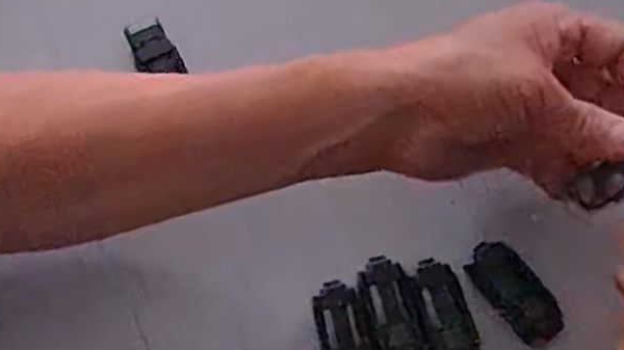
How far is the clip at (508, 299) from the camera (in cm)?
36.1
